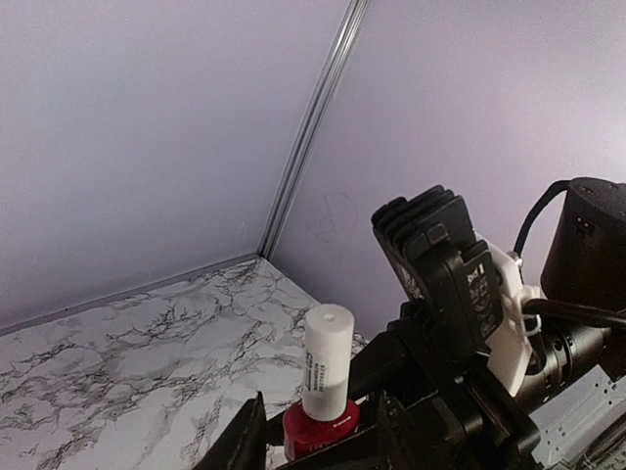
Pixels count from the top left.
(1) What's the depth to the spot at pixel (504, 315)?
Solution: 9.8 centimetres
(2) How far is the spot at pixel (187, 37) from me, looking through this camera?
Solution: 42.4 centimetres
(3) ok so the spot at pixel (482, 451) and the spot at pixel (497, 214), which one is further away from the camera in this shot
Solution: the spot at pixel (497, 214)
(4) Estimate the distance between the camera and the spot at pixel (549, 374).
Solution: 13.2 centimetres
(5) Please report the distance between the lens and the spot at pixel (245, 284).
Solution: 74.1 centimetres
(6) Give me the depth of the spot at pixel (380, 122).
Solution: 67.8 centimetres
